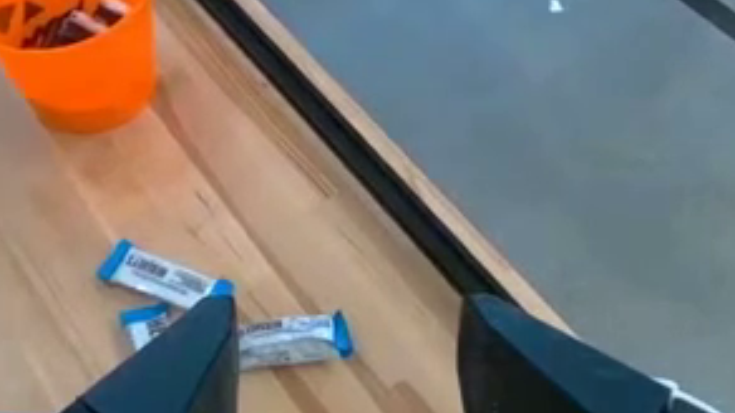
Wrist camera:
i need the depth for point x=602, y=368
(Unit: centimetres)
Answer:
8.4
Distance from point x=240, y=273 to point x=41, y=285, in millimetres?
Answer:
146
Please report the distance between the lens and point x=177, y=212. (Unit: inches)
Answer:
24.3
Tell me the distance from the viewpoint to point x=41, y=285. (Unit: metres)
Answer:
0.577
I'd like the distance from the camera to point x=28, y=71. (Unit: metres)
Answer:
0.570
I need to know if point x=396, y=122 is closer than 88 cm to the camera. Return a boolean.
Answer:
false
